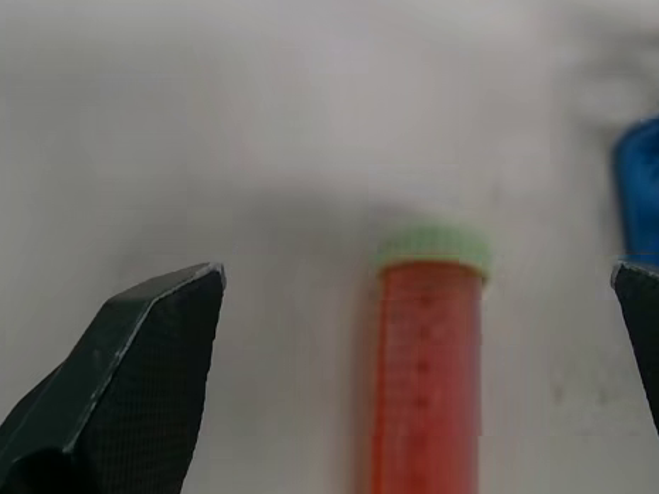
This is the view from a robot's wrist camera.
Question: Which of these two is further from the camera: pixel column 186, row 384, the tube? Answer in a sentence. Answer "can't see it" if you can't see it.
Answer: Of the two, pixel column 186, row 384 and the tube, the farther is the tube.

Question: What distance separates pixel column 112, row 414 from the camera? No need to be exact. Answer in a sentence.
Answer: Relative to the camera, pixel column 112, row 414 sits at a depth of 6 cm.

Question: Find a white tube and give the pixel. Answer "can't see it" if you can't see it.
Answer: can't see it

